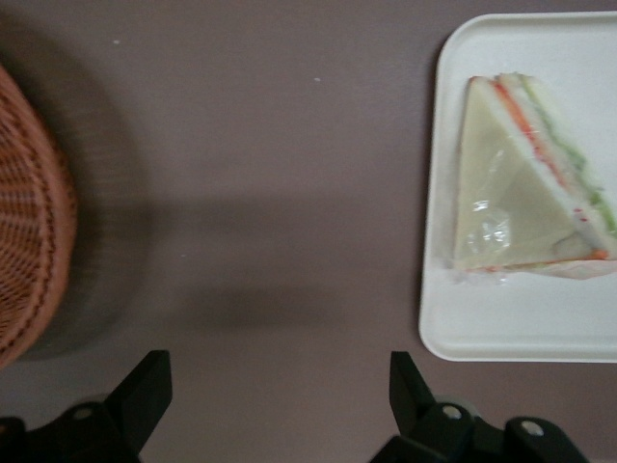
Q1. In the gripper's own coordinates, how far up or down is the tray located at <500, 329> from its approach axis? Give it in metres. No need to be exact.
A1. Down by 0.05 metres

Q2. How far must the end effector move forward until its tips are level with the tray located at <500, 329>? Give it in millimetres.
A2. Approx. 150 millimetres

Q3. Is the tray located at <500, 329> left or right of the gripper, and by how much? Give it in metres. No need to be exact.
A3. Right by 0.18 metres

